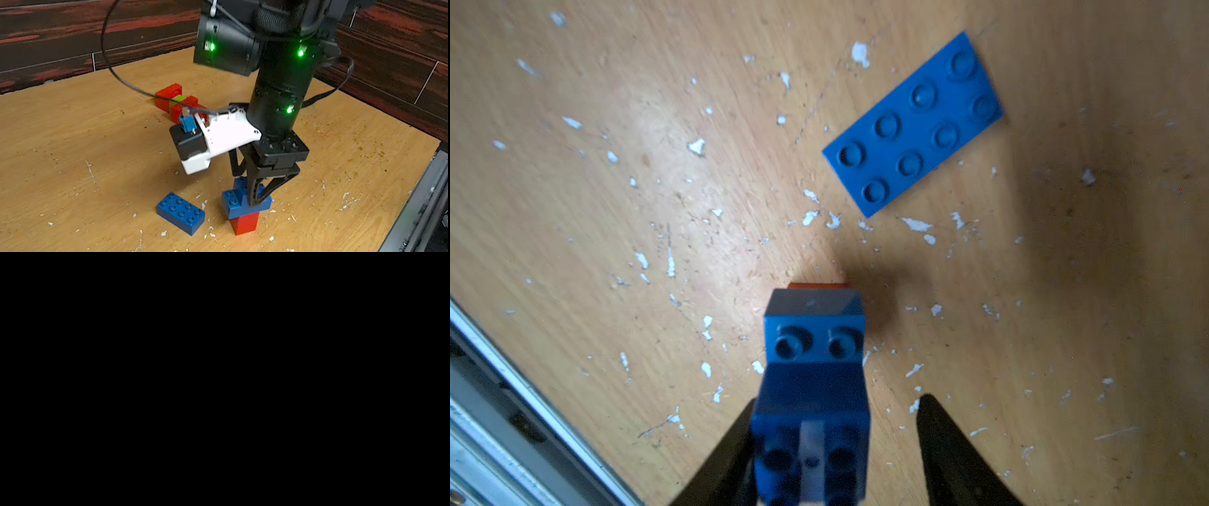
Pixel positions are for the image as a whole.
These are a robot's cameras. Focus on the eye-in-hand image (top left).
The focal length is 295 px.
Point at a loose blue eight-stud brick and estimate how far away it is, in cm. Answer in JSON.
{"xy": [181, 212], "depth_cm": 41.3}
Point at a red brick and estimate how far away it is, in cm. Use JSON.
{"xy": [244, 223], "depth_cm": 41.2}
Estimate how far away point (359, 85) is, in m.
0.80
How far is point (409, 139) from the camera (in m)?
0.69
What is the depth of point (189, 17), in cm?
82.5
